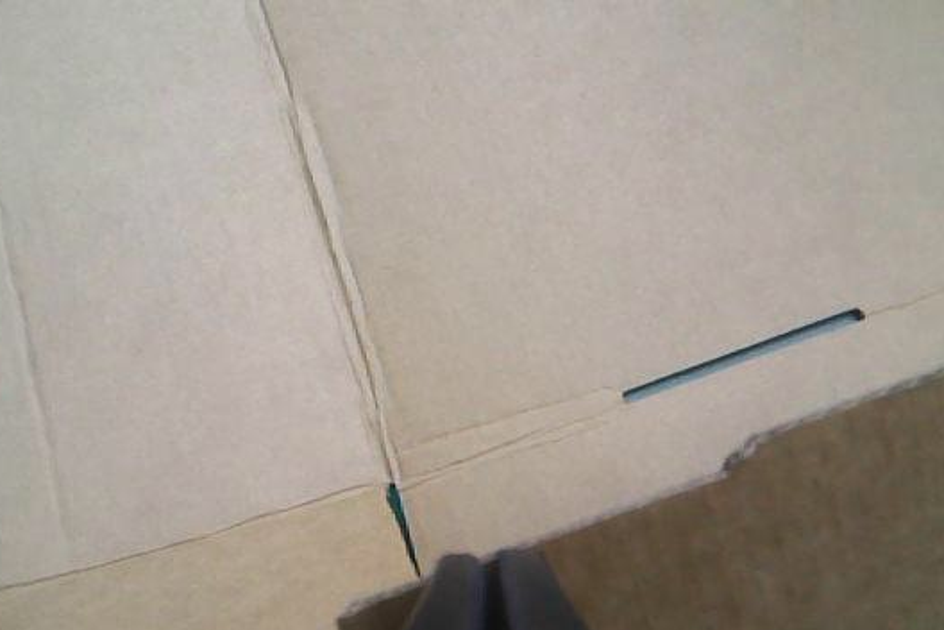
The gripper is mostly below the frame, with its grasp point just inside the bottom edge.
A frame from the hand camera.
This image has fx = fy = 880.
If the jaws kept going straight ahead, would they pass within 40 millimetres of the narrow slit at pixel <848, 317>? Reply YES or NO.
NO
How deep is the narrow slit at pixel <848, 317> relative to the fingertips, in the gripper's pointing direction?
0.097 metres
